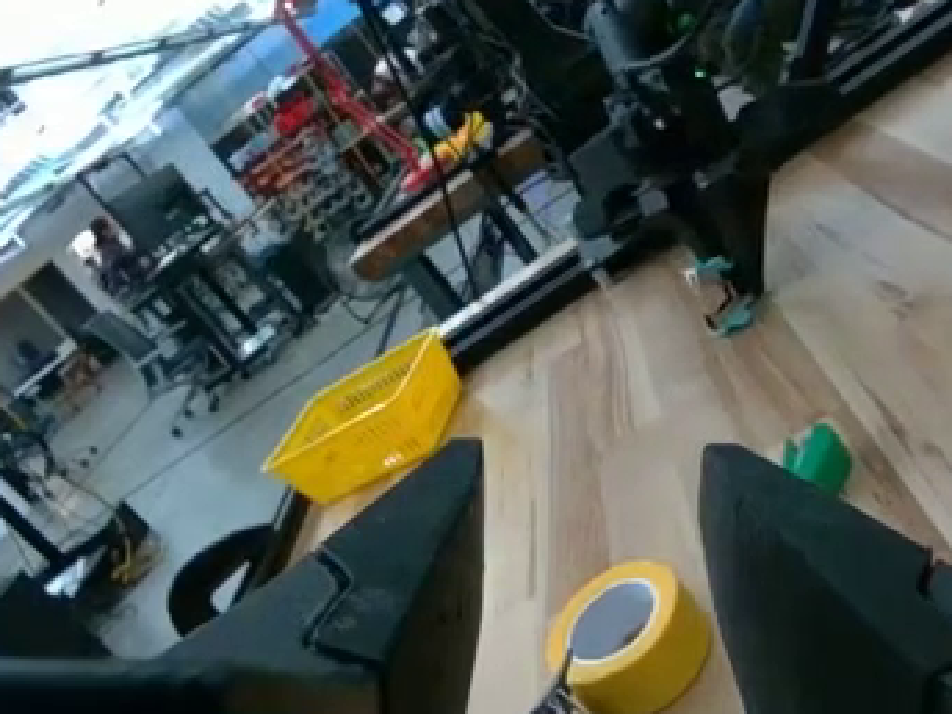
If you had to point to where the yellow tape at (626, 640) isn't, would you point left or right of centre? Answer: left
Suppose the photo fades out column by column, beginning on the right. Is the yellow tape at (626, 640) gone before the middle of the picture? Answer: yes
